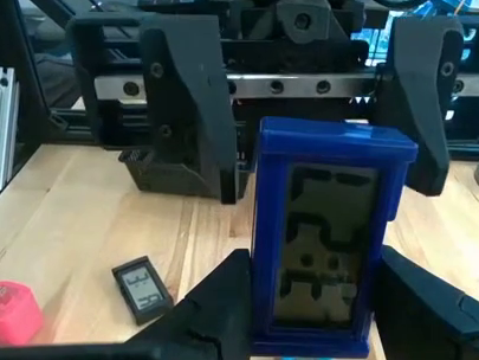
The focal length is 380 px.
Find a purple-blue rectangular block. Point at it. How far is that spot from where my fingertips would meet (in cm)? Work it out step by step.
Where the fingertips would meet: pixel (319, 261), depth ≈ 10.9 cm
Purple-blue rectangular block: pixel (334, 165), depth ≈ 8.0 cm
Ahead = object depth - fingertip depth = 8.0 - 10.9 = -2.9 cm
Right of the fingertips ≈ 0.0 cm
Down from the fingertips ≈ -2.5 cm
Straight-line distance = √(ahead² + right² + down²) = √((-2.9)² + 0.0² + (-2.5)²) = 3.8 cm
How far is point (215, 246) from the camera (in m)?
0.417
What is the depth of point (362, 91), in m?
0.167
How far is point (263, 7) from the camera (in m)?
0.165
